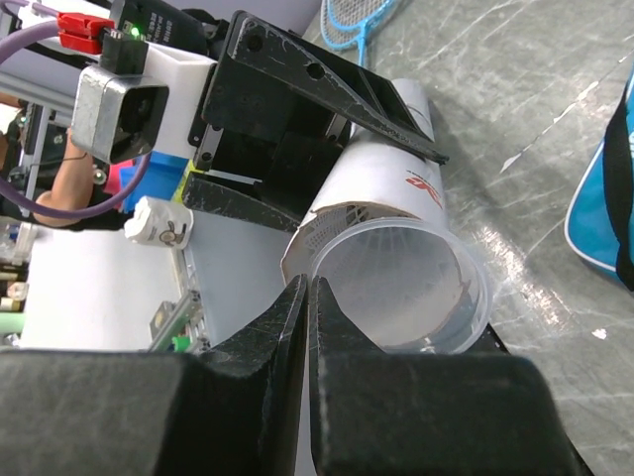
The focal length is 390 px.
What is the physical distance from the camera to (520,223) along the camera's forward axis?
377mm

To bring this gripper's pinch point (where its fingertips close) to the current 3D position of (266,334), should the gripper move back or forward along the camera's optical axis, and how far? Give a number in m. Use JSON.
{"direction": "back", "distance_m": 0.062}

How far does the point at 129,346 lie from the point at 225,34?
2.622 meters

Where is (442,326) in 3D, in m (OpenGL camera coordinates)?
(0.050, -0.039, -0.166)

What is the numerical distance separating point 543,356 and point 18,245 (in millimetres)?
3065

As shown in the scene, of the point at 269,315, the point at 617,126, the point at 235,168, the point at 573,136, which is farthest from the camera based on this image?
the point at 573,136

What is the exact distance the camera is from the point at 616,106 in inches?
13.13

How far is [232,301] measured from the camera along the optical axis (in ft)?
2.479

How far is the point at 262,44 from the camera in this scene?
0.627 ft

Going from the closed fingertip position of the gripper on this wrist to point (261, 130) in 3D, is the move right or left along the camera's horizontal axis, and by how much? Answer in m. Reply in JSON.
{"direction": "left", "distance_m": 0.033}

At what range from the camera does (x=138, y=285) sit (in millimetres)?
2704

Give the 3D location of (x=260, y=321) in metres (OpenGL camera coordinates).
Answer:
(-0.016, -0.021, -0.097)

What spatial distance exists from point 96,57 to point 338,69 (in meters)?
0.125

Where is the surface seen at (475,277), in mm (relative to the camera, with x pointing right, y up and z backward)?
(61, -17, -157)

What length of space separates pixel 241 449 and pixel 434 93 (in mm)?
500

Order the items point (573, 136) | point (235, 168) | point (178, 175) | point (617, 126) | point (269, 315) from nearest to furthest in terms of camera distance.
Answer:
point (269, 315), point (235, 168), point (617, 126), point (573, 136), point (178, 175)

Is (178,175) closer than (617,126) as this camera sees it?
No

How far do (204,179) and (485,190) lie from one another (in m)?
0.302

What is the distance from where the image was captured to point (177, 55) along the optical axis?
20.6 centimetres

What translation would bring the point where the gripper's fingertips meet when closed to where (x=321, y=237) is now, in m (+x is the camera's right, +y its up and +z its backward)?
(0.004, 0.018, -0.011)

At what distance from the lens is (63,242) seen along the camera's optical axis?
2.575 m

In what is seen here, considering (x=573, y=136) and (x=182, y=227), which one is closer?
(x=573, y=136)

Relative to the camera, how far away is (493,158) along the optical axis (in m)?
0.409

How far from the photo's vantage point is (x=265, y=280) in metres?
0.681

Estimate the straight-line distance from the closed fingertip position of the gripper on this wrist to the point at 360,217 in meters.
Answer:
0.033

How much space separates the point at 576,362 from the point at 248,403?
363 millimetres

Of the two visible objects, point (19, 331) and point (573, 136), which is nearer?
point (573, 136)
